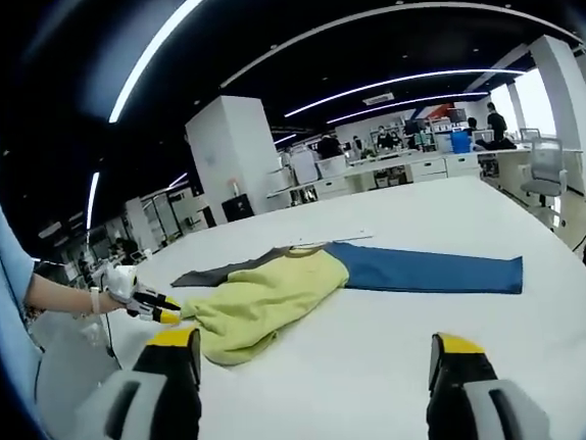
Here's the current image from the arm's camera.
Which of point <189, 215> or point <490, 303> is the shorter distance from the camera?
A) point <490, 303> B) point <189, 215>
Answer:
A)
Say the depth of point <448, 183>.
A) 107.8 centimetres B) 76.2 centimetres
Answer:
B)
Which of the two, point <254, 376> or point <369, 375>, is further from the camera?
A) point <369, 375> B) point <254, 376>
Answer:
B)
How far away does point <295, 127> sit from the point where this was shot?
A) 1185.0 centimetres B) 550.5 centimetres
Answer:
B)
